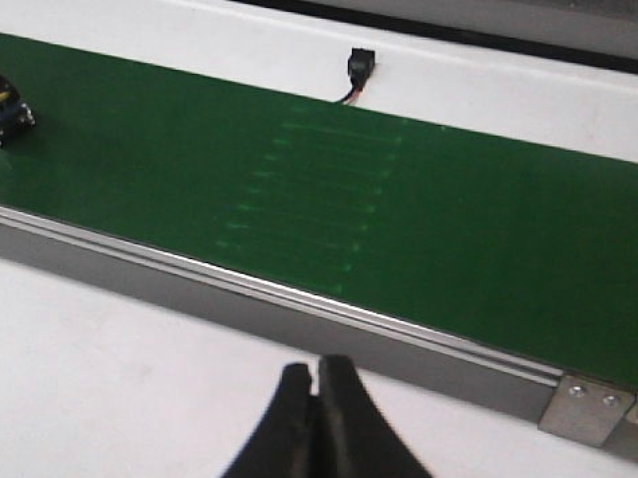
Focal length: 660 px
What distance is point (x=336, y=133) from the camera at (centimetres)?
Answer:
42.4
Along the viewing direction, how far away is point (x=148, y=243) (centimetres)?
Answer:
38.1
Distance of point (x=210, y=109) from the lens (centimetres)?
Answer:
44.6
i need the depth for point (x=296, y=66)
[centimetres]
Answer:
57.7
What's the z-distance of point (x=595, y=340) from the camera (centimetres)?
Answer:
32.7
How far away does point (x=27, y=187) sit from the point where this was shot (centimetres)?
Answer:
41.3
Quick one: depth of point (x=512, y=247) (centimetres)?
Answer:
36.3
